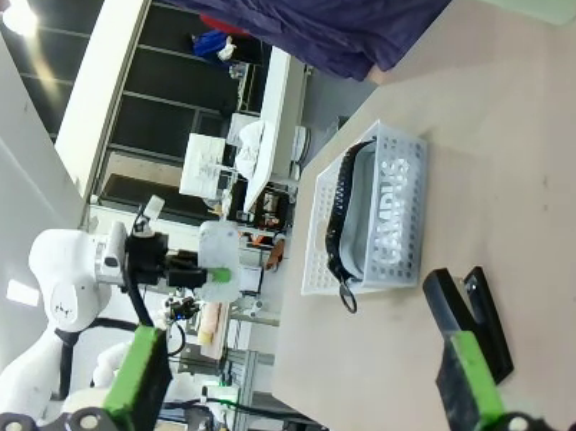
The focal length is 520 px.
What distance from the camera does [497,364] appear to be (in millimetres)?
414

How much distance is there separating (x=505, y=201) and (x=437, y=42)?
1.004 feet

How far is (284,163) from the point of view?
6.799ft

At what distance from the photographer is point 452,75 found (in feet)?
2.013

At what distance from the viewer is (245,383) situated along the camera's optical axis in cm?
245.6

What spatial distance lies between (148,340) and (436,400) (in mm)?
461

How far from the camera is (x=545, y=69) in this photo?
42.3cm

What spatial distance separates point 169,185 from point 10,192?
3.044 m

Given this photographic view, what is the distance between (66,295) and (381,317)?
50.6 cm

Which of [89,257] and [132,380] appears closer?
[132,380]

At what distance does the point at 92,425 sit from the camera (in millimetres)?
94

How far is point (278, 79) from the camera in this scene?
7.039 ft

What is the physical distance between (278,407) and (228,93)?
4.802 metres

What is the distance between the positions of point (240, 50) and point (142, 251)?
517.7 centimetres

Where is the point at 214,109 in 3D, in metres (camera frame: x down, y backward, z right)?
(-1.364, -6.542, -0.952)

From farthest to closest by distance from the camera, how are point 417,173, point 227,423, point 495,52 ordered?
1. point 227,423
2. point 417,173
3. point 495,52

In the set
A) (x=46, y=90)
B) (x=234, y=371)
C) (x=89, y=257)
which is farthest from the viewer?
(x=46, y=90)

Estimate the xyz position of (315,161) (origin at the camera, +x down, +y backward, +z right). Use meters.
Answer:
(-0.132, -1.259, 0.069)

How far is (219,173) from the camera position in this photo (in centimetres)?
540.4

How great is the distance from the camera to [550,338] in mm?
366

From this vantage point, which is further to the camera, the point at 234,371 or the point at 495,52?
the point at 234,371

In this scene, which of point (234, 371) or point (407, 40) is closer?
point (407, 40)

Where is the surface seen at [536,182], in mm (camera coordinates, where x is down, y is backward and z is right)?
(-26, -421, 219)
